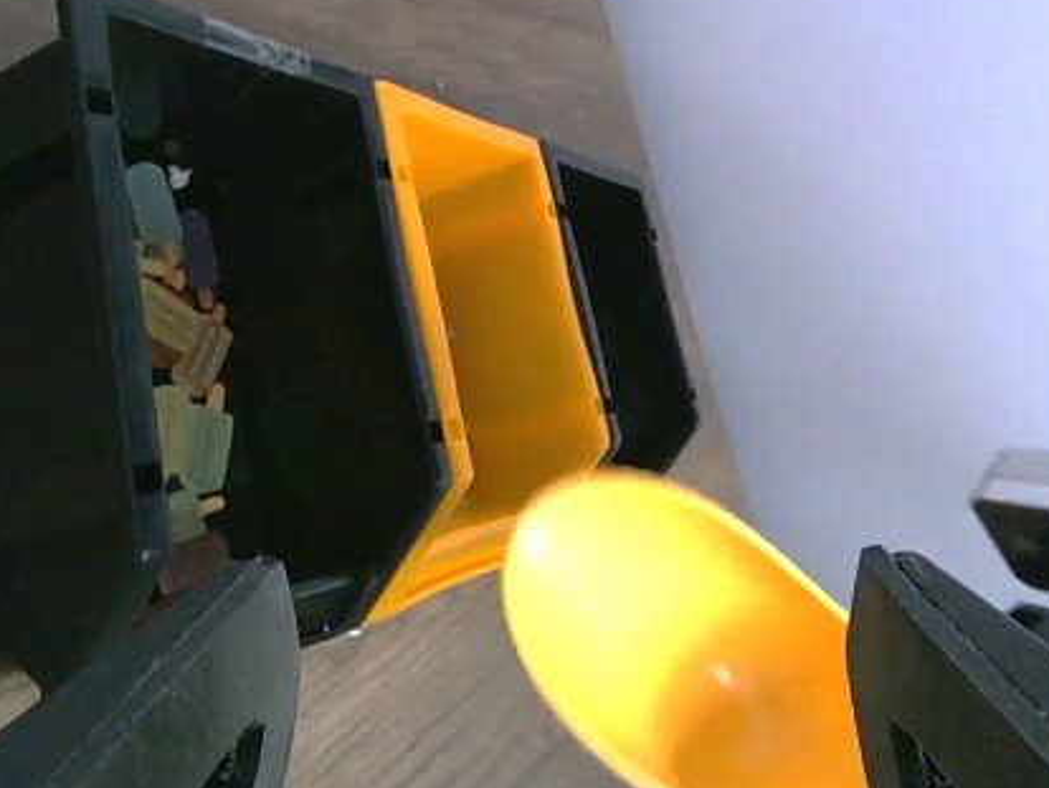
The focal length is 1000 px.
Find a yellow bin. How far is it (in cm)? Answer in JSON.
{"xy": [502, 340], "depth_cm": 44.2}
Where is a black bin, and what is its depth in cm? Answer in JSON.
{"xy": [335, 480], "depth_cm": 32.8}
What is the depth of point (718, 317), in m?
0.854
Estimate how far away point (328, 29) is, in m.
0.470
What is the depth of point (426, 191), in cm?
45.0
